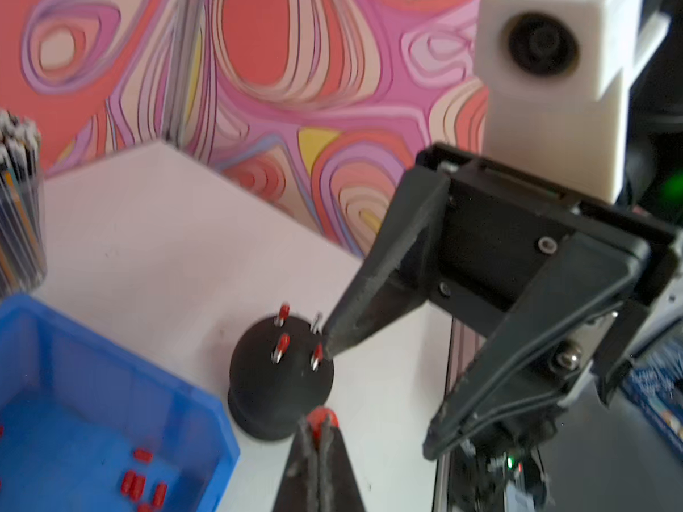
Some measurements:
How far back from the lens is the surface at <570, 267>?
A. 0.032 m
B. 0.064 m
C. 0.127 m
C
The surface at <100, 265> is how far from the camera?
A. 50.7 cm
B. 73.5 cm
A
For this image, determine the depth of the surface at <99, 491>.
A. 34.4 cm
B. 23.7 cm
A
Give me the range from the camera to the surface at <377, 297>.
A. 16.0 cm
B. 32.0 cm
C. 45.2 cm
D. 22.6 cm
A
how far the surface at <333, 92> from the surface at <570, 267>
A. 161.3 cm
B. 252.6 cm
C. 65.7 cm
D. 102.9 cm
C
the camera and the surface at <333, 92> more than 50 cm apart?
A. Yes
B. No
A
